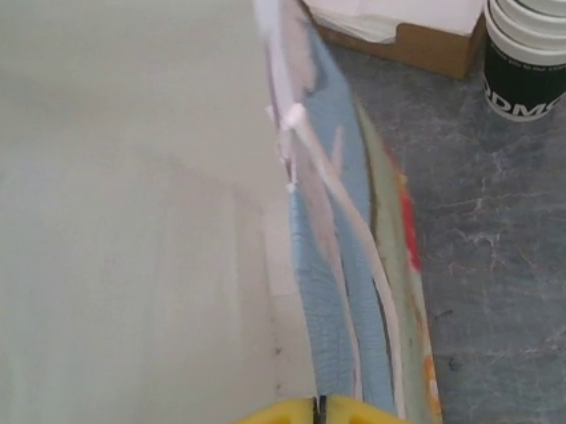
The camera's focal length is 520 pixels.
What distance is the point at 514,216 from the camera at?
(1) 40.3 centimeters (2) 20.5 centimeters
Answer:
1
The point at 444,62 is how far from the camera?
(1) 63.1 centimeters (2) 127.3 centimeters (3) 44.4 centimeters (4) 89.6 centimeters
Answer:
3
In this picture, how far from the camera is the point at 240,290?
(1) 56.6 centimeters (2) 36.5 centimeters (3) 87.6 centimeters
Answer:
2
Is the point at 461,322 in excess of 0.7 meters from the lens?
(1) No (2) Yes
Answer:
1
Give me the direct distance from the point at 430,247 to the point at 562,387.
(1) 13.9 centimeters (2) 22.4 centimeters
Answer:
1
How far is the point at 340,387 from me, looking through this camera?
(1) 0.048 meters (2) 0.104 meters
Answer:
2
